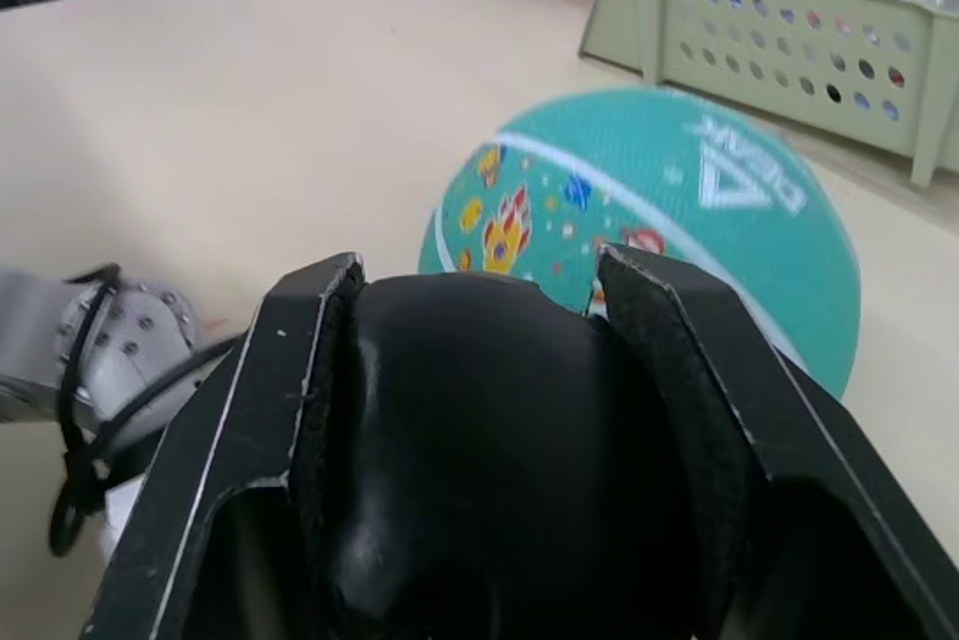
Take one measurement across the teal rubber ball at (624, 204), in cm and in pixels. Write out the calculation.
Actual size ≈ 14.7 cm
Edge pixels: (470, 158), (857, 274)
Size in the image = √((857 - 470)² + (274 - 158)²) = 404 px
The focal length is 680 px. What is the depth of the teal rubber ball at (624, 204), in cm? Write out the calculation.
Distance from the camera = focal length · actual size / size in the image = 680 · 14.7 / 404 = 24.7 cm
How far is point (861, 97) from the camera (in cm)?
47.6
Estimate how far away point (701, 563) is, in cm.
6.4
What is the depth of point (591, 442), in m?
0.07
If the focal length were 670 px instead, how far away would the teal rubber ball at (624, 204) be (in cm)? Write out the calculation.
Distance from the camera = focal length · actual size / size in the image = 670 · 14.7 / 404 = 24.4 cm
